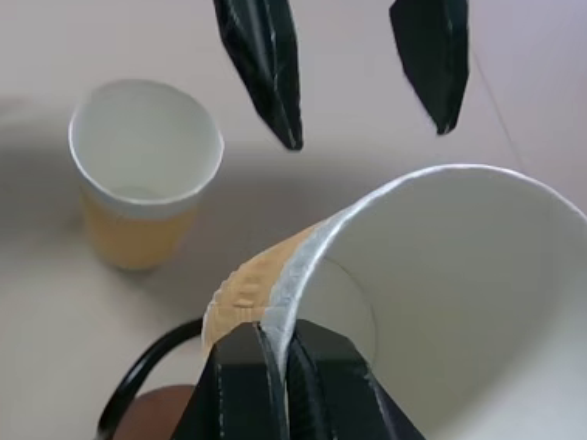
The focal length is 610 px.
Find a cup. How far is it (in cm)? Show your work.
Pixel: (144, 141)
Endpoints: (94, 247), (172, 86)
Size in pixels = sqrt((172 - 94)^2 + (247 - 86)^2) = 179 px
Physical size ≈ 9.6 cm
Distance from the camera = focal length * physical size / size in pixels = 610 * 9.6 / 179 = 32.7 cm
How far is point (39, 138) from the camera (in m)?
0.385
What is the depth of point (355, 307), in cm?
16.1
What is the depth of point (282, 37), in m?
0.171
